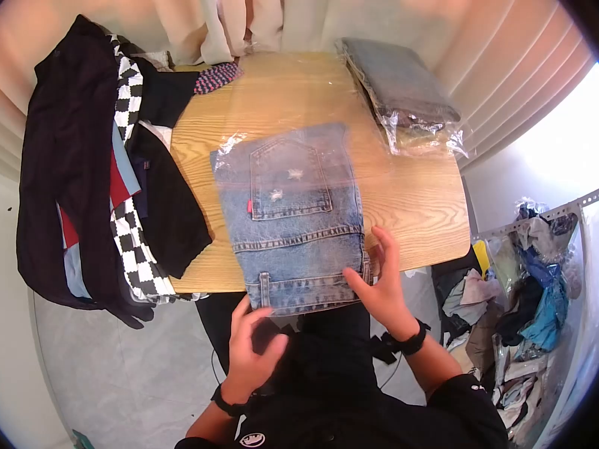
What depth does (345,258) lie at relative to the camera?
34.3cm

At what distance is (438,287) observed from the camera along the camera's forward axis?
106.6 cm

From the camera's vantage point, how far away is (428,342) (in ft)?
0.977

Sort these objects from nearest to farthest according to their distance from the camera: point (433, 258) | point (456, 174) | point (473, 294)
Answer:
point (433, 258), point (456, 174), point (473, 294)

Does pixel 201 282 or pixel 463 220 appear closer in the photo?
pixel 201 282

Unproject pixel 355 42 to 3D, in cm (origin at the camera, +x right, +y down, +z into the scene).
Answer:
(15.0, -44.8, 42.3)

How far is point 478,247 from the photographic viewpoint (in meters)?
1.025

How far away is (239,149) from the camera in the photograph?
378 mm

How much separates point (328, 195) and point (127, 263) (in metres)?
0.374

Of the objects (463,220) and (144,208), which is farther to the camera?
(463,220)

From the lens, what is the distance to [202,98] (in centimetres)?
44.1

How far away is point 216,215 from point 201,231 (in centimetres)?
4.2

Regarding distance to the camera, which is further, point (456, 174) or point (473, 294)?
point (473, 294)

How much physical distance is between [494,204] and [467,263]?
3.059ft

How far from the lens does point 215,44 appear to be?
354 millimetres

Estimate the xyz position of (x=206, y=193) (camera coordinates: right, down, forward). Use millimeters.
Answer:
(-167, -56, 390)

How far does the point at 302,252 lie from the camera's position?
0.355m

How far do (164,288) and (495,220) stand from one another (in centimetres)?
217.7

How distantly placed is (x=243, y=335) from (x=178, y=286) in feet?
0.504

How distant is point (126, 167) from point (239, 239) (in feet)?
0.894

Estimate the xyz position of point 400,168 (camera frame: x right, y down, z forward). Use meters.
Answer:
(0.221, -0.119, 0.453)

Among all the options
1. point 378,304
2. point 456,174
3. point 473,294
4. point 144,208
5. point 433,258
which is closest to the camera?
point 378,304

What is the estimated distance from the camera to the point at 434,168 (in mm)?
463
